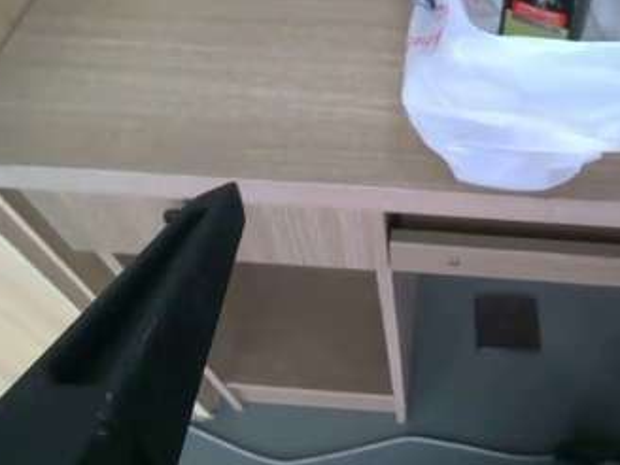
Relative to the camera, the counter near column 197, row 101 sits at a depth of 47.1 centimetres.
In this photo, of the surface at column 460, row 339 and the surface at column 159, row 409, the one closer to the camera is the surface at column 159, row 409.
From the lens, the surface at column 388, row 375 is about 92.7 centimetres away.
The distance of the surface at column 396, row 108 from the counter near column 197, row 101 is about 14.4 centimetres.
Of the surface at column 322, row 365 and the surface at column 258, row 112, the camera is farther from the surface at column 322, row 365.
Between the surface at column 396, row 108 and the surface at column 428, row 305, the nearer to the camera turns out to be the surface at column 396, row 108.
